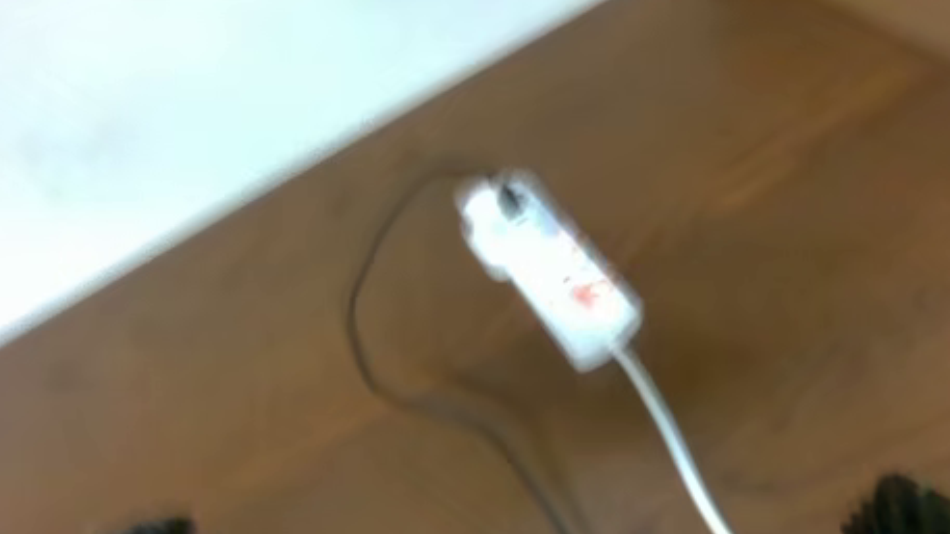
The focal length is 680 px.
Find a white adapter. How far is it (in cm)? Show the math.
Location: (533, 250)
Edges: (518, 288), (580, 235)
Apparent span = √((580 − 518)² + (288 − 235)²) = 82 px
Real span ≈ 6.9 cm
Depth = focal length × real span ÷ apparent span = 680 × 6.9 ÷ 82 = 57.2 cm
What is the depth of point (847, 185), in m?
0.55
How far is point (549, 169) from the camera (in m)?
0.66
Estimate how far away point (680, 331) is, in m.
0.52
